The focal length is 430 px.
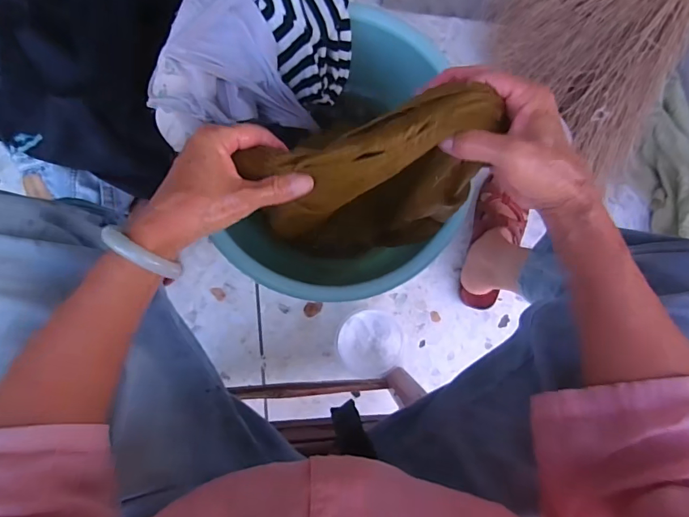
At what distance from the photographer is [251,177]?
1.128 ft

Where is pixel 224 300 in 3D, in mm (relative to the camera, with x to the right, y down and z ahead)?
(-211, 74, 757)

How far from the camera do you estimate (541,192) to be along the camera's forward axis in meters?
0.309

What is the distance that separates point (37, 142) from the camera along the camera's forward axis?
609mm

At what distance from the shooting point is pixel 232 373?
763 millimetres

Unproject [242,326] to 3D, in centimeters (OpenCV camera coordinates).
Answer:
(-18.1, 12.0, 76.1)

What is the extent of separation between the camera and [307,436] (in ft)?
1.787

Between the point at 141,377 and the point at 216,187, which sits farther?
the point at 141,377

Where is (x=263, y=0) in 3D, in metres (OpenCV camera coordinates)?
(-0.081, -0.258, 0.429)

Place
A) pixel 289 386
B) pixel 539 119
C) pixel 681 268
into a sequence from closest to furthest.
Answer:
pixel 539 119 < pixel 681 268 < pixel 289 386

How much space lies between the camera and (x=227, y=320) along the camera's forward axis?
2.495 ft

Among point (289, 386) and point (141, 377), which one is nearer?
point (141, 377)

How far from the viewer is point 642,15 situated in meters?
0.669

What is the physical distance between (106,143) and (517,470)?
0.607 m

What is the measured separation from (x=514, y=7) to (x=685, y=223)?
46.6 cm

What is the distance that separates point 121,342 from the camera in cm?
30.0

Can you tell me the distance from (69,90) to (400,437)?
21.76 inches

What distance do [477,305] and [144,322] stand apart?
55.4 cm

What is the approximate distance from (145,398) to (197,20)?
357 millimetres

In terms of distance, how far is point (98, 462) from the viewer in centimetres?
28.1

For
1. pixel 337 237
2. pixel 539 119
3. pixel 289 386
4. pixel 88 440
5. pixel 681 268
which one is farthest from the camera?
pixel 289 386

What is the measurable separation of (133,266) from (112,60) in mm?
386

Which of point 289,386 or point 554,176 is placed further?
point 289,386
